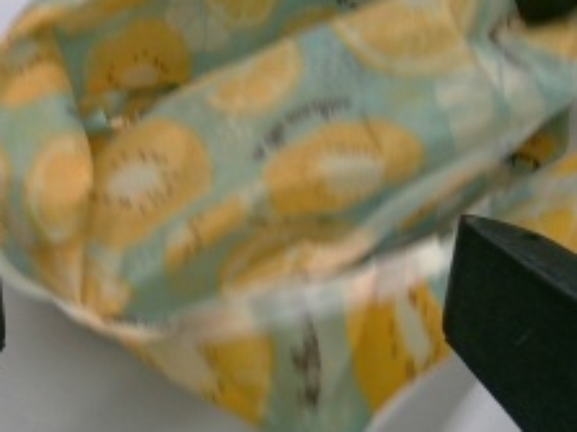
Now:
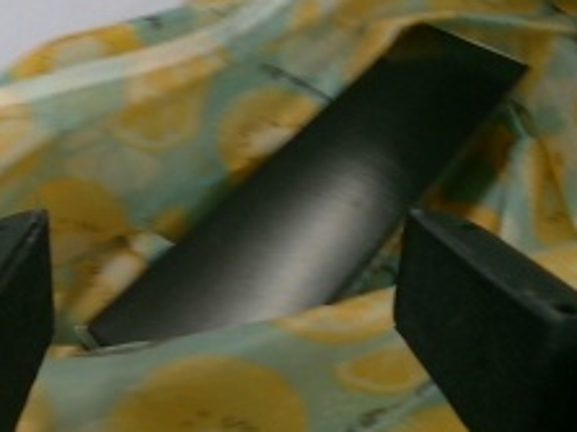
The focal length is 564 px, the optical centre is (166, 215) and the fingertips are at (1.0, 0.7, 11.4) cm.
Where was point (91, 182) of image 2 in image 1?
[177, 33]
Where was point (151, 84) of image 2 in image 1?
out of view
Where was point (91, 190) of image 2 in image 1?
[175, 39]
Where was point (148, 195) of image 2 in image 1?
[212, 59]
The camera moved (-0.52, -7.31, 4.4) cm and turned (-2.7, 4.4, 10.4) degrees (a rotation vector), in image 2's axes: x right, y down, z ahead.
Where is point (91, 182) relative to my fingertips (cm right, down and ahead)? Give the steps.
In image 1: (177, 33)
Lens distortion: small
With the camera's turn undone = (177, 33) rotated by (2.7, -4.4, -10.4) degrees = (98, 8)
Parallax in y = 8 - 182 = -174 px
Pixels from centre = 8 - 215 = -207 px
Depth = (focal length · move down - pixels from centre · move ahead) / parallax = (564 · (-7.31) - (-207) · 4.4) / (-174) = (-4122.84 - (-910.8)) / (-174) = -3212.04 / (-174) = 18.5 cm
Right of the camera = (x - centre x) · depth / focal length = (91 - 166) · 18.5 / 564 = -2.5 cm
Down from the camera = (y - centre y) · depth / focal length = (182 - 215) · 18.5 / 564 = -1.1 cm
From the fingertips = (right, down, depth) - fingertips = (-2.5, -1.1, 18.5) - (1.0, 0.7, 11.4) = (-3.5, -1.8, 7.1) cm
Would closing now pinch that exact spot? no
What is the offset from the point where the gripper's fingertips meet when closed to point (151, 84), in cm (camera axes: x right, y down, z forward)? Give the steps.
In image 1: out of view, so can't triangulate
Estimated depth ≈ 19.4 cm
Right of the camera = (x - centre x) · depth / focal length = (151 - 166) · 19.4 / 564 = -0.5 cm
Down from the camera = (y - centre y) · depth / focal length = (84 - 215) · 19.4 / 564 = -4.5 cm
From the fingertips = (right, down, depth) - fingertips = (-0.5, -4.5, 19.4) - (1.0, 0.7, 11.4) = (-1.5, -5.2, 8.0) cm
Would closing now pinch that exact spot? no
